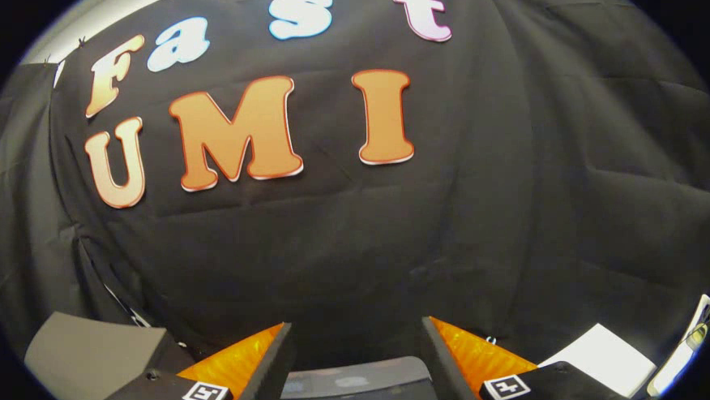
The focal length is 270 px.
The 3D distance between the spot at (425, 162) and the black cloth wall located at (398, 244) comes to 30 cm.
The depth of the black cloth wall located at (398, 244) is 80 cm.
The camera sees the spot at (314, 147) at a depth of 71 cm.
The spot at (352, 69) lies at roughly 68 cm from the camera.
